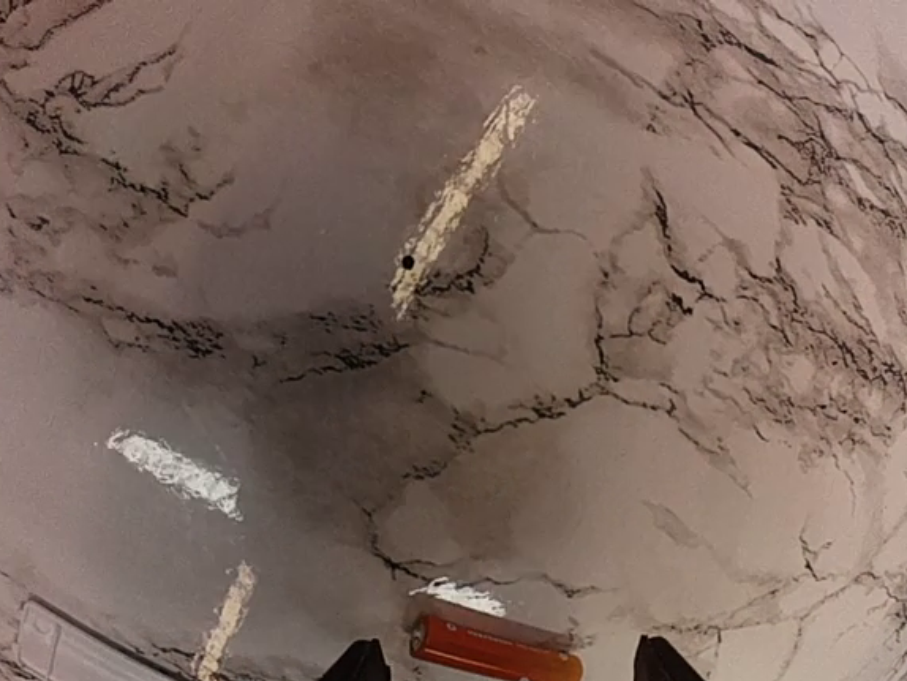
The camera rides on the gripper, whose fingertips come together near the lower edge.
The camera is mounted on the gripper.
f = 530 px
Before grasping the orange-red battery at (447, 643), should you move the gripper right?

Nope

